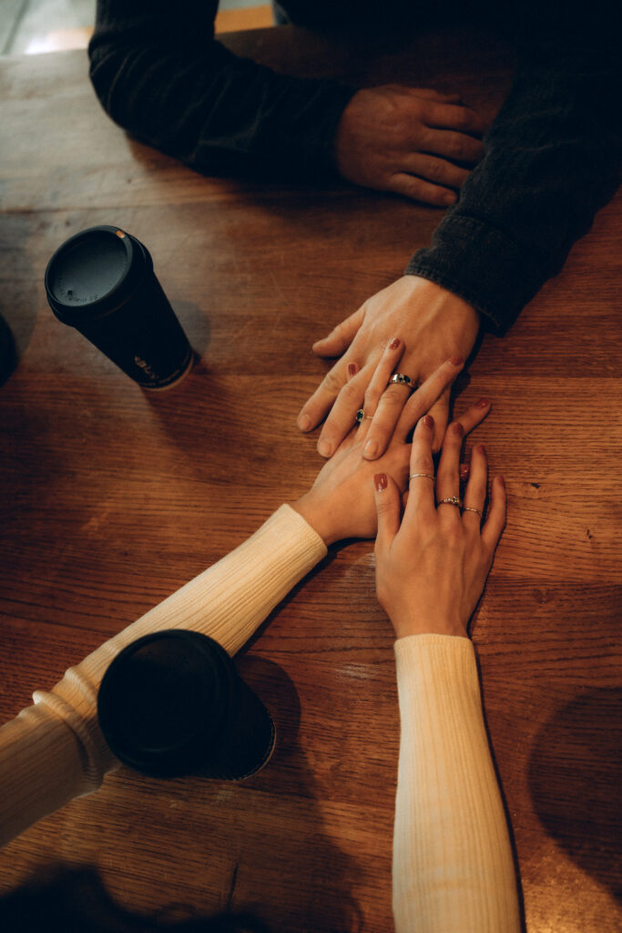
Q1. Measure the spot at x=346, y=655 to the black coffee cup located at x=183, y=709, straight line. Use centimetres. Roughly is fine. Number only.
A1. 18

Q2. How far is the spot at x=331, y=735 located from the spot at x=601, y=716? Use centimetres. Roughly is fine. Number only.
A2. 21

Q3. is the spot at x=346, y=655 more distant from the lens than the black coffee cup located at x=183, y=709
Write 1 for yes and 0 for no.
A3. 1

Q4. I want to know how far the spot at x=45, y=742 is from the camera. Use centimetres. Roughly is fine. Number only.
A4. 48

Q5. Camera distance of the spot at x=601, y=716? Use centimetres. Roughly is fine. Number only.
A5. 49

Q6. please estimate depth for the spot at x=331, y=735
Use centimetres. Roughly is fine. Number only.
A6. 52

